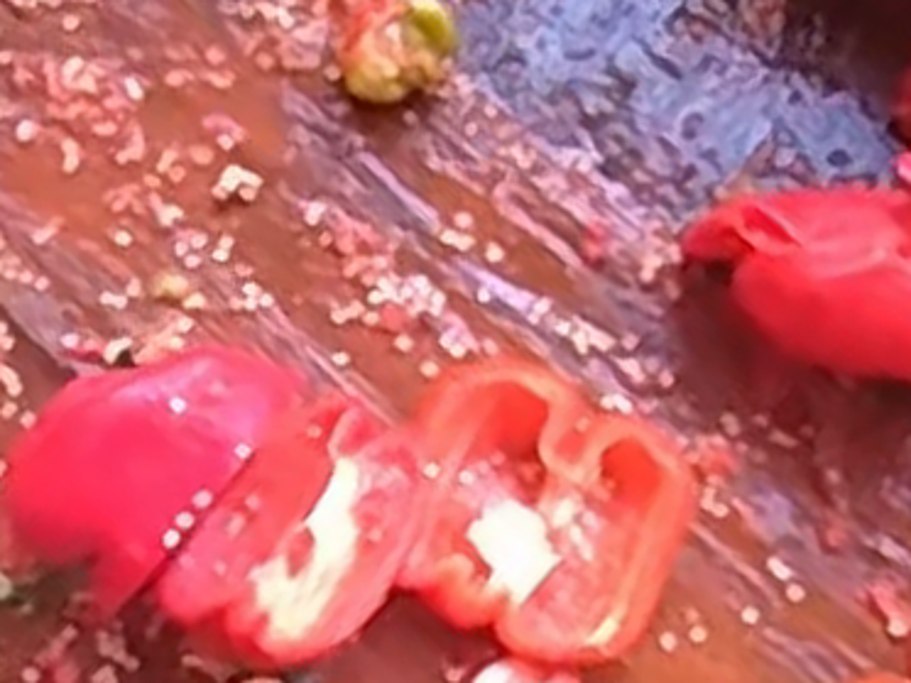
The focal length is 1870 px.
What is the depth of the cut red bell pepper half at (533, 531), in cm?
57.1
